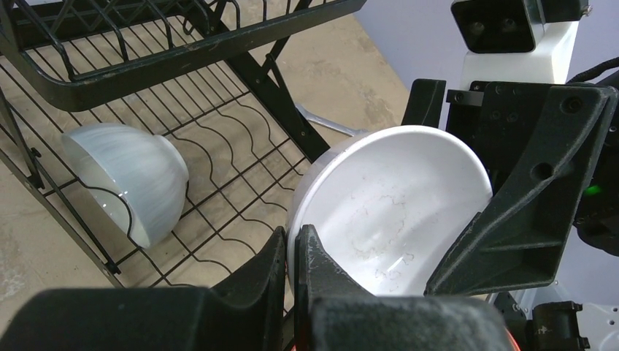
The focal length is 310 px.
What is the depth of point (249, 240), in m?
0.390
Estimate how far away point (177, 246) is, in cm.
34.5
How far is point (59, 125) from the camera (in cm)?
33.2
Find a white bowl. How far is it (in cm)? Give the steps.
Position in the image: (125, 161)
Edges: (96, 124), (174, 224)
Apparent span = √((174 − 96)² + (224 − 124)²) = 127 px
Physical span ≈ 10.1 cm
Depth = focal length × physical span / apparent span = 310 × 10.1 / 127 = 24.7 cm
